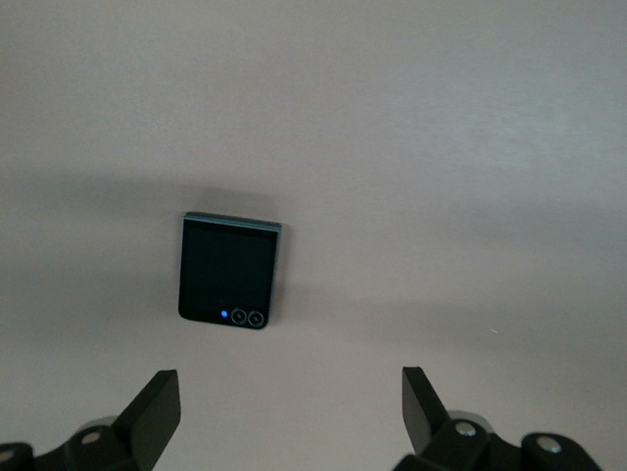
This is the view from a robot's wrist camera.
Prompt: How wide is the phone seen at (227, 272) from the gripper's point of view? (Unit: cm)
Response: 7.0

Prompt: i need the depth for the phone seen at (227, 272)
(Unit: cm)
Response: 28.1

